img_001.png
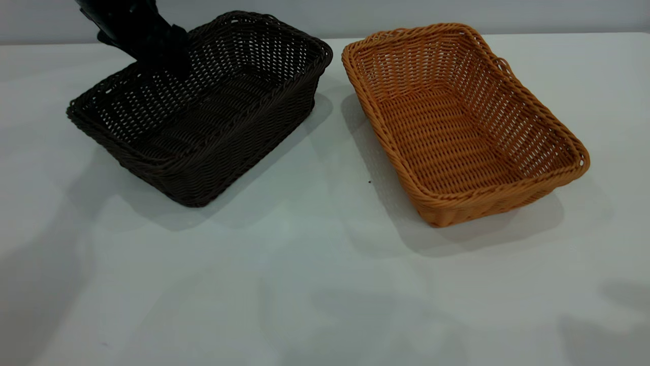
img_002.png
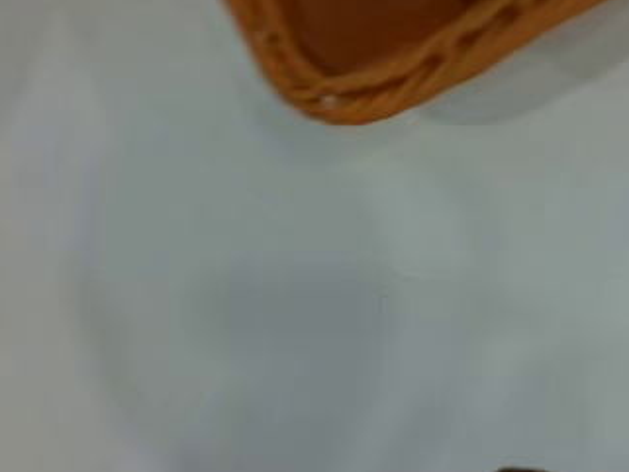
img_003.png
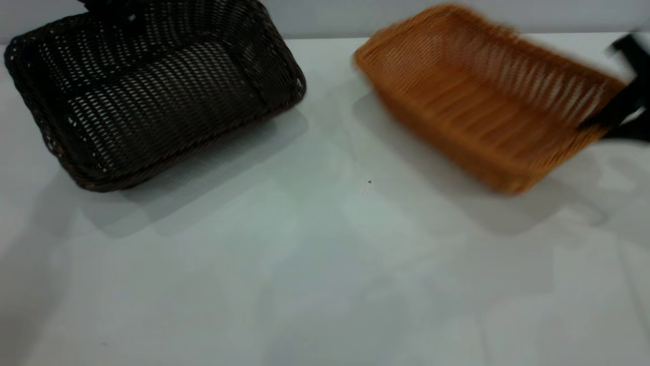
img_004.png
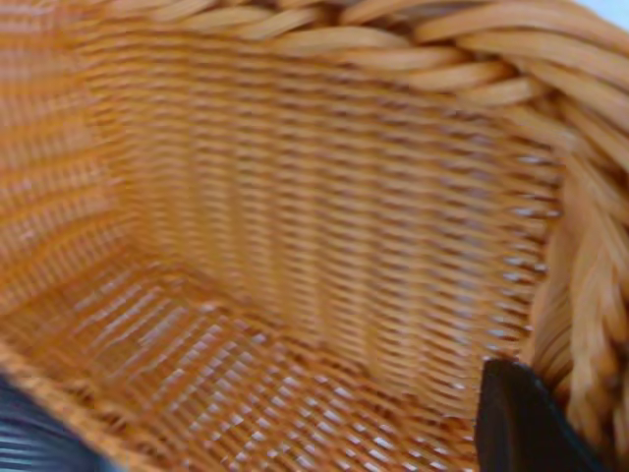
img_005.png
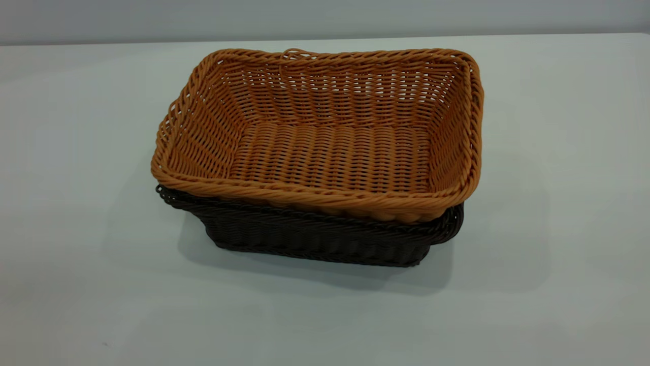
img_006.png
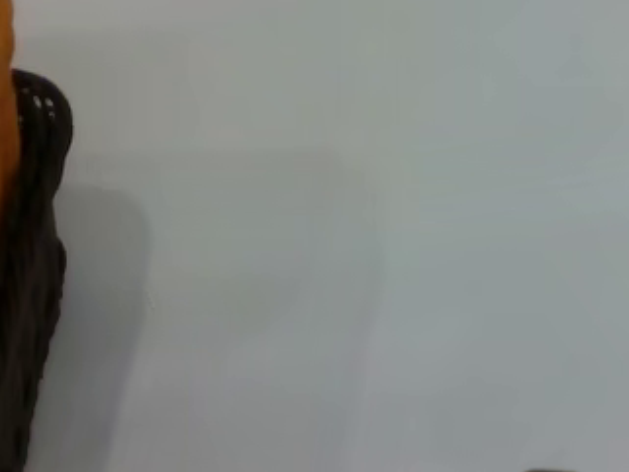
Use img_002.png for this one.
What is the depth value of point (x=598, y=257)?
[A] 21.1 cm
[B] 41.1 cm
B

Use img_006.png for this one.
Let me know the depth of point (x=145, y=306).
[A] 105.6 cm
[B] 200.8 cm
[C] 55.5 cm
C

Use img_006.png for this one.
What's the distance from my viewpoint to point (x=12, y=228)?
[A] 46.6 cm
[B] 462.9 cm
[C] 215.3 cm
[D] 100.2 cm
A

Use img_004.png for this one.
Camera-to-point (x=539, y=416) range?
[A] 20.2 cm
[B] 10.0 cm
B

